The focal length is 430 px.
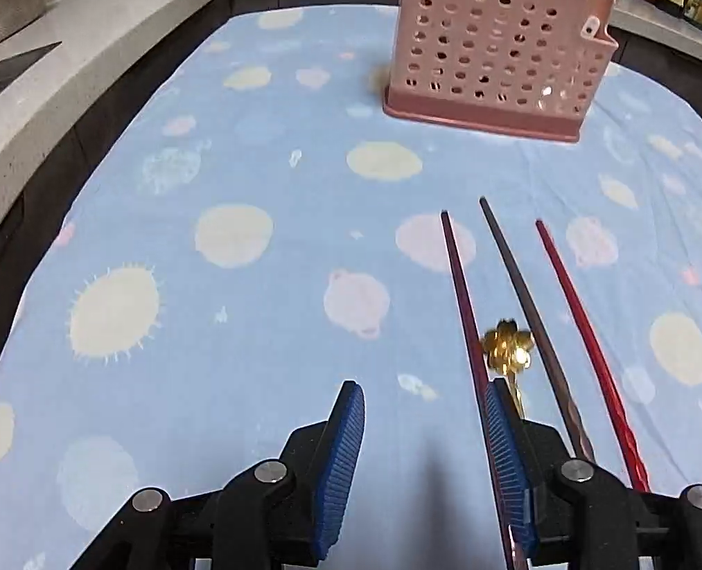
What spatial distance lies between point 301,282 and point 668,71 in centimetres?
97.4

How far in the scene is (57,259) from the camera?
9.22 inches

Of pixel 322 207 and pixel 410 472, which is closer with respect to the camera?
pixel 410 472

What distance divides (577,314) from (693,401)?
0.09 meters

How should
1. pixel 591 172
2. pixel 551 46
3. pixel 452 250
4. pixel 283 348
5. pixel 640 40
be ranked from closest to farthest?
pixel 283 348 → pixel 452 250 → pixel 551 46 → pixel 591 172 → pixel 640 40

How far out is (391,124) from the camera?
328mm

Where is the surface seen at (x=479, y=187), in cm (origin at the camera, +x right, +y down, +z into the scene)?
(8.8, -6.8, 28.1)

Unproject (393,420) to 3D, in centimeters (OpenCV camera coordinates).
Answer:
(1.8, 6.0, 18.1)

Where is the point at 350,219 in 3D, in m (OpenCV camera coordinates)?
(-0.001, -0.039, 0.256)

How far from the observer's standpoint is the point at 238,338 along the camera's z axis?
8.10 inches

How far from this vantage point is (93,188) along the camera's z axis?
0.900ft

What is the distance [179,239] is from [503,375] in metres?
0.20

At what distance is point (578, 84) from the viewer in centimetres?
29.0

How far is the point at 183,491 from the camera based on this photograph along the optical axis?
0.16 meters

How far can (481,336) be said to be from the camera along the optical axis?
208 millimetres

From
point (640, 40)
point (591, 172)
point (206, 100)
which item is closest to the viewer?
point (591, 172)

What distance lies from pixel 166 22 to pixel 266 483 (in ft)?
1.78

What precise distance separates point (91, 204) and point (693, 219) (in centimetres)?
48.4

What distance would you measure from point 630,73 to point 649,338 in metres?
0.48

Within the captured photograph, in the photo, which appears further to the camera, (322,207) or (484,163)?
(484,163)

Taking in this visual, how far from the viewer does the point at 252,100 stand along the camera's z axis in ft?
1.12

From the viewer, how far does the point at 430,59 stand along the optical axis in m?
0.29

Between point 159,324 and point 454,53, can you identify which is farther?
point 454,53
